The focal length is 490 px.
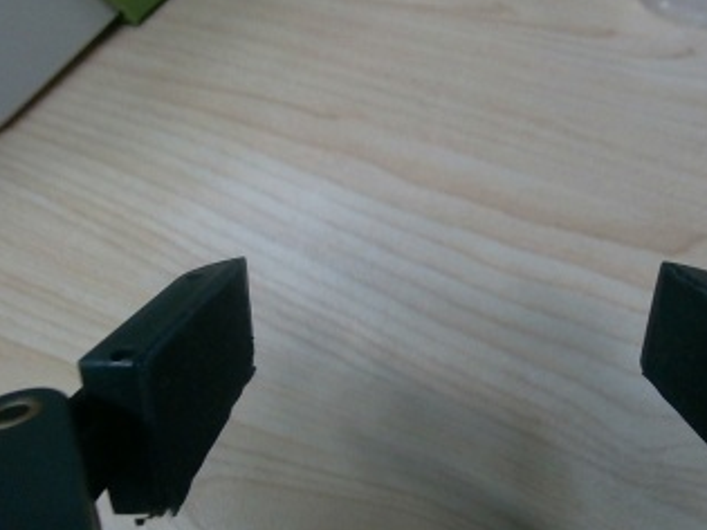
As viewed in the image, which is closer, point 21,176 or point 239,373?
point 239,373

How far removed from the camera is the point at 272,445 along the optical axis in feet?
0.418

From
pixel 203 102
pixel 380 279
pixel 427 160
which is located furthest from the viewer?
pixel 203 102

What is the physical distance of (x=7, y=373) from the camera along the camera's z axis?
145mm

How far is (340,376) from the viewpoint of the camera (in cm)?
13.5

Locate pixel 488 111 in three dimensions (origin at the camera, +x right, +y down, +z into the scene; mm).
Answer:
(52, -59, 182)

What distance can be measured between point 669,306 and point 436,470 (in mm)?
68

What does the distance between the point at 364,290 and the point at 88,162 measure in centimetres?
11.5

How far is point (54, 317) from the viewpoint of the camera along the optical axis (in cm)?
15.3

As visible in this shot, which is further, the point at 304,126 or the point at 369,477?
the point at 304,126

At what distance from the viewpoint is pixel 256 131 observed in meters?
0.187

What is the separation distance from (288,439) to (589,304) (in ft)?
0.304

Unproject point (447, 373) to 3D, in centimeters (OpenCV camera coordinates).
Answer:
(2.6, 3.0, 13.2)

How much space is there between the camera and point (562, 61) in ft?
0.636

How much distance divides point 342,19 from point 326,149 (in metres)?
0.081

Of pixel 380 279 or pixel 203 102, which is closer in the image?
pixel 380 279

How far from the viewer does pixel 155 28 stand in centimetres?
22.7

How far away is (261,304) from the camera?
149mm

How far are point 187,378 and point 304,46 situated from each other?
0.582 feet

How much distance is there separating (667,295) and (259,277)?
0.364 feet

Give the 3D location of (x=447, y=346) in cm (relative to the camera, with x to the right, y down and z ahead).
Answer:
(2.7, 2.3, 13.6)

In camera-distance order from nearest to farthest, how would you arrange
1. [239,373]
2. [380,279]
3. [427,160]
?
[239,373], [380,279], [427,160]

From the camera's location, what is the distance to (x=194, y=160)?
182 mm
